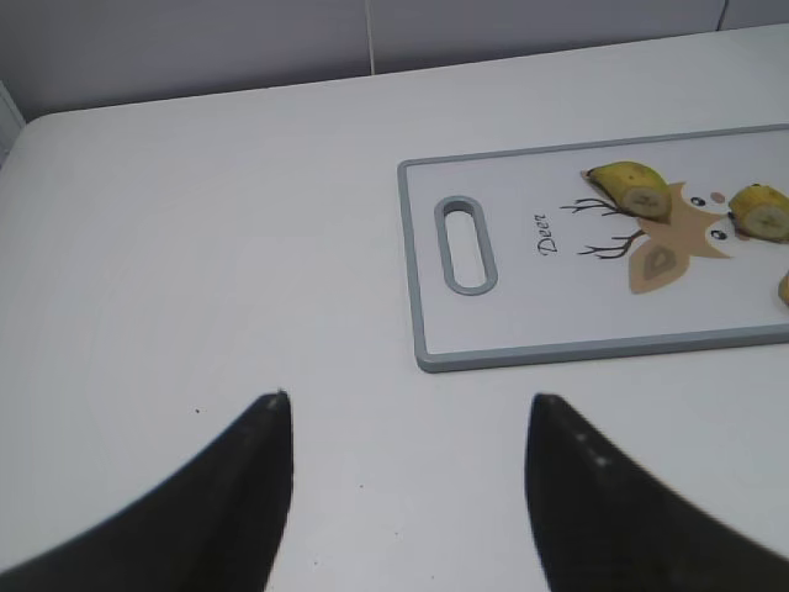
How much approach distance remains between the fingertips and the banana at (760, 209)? about 13.4 inches
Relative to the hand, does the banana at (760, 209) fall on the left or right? right
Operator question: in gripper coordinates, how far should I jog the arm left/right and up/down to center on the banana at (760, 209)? right: 10.3 inches, down: 1.5 inches
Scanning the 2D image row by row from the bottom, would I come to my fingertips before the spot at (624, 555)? no
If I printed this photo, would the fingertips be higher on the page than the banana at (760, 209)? no
